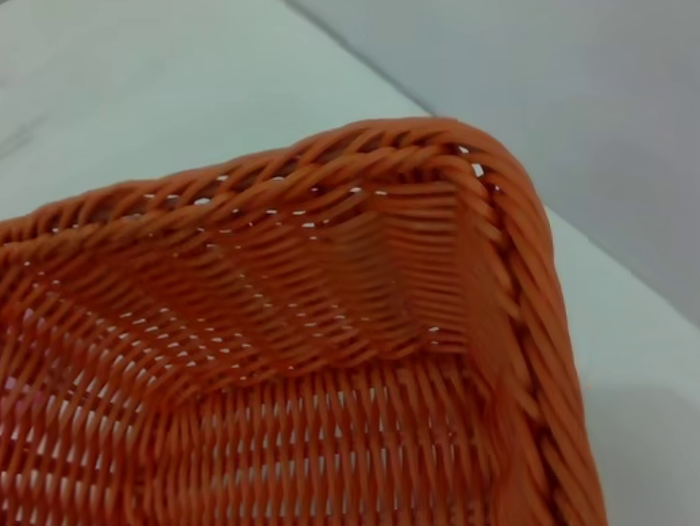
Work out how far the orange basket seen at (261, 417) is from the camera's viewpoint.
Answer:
36.3 cm.
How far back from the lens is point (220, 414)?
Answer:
36.7 cm.
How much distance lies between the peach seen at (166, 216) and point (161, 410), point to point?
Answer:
Can't see any peach.
